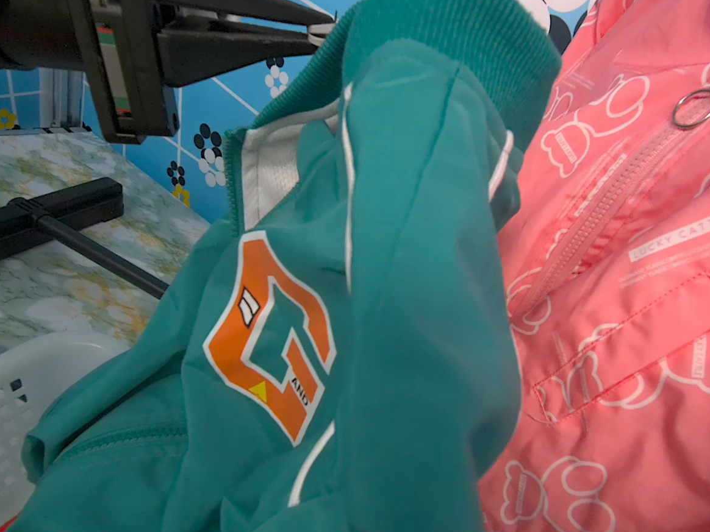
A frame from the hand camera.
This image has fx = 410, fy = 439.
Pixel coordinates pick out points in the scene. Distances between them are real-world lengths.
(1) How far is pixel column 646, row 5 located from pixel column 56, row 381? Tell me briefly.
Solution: Around 50.6cm, point to point.
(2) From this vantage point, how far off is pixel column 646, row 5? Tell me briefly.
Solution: Around 26.9cm.
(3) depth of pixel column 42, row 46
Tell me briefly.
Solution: Somewhere near 19.2cm.
